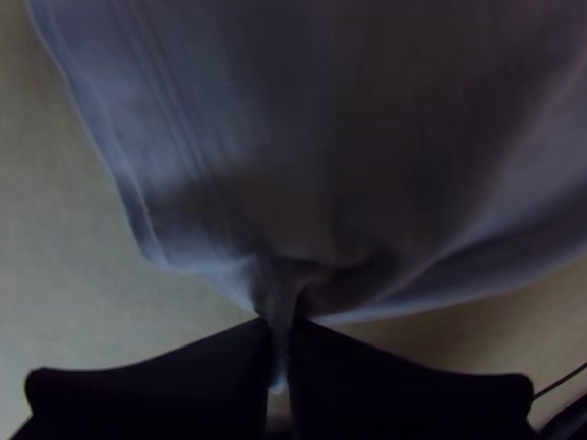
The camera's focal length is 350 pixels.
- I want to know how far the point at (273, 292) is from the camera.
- About 10.3 cm
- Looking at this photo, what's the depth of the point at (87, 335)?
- About 11.0 cm
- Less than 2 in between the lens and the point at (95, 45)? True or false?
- False
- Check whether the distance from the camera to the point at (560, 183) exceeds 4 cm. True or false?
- True
